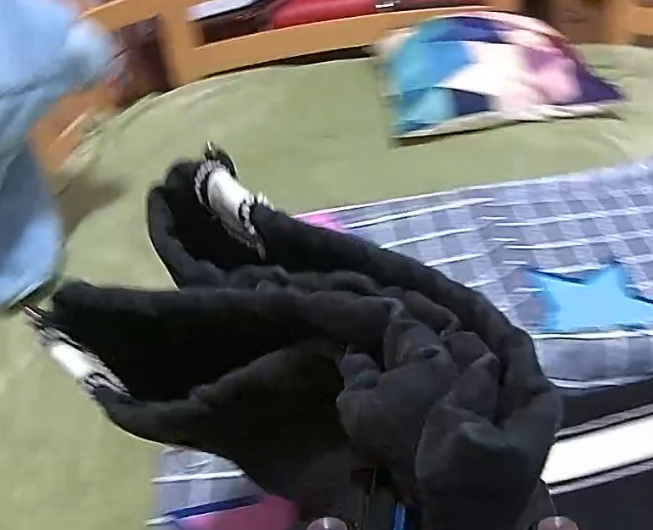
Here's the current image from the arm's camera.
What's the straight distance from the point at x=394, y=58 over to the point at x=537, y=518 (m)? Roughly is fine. 0.83 m
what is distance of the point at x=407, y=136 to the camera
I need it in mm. 708 mm
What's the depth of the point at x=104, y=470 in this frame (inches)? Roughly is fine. 15 in
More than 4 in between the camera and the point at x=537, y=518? No
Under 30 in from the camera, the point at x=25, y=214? Yes
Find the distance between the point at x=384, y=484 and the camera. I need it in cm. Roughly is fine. 9 cm
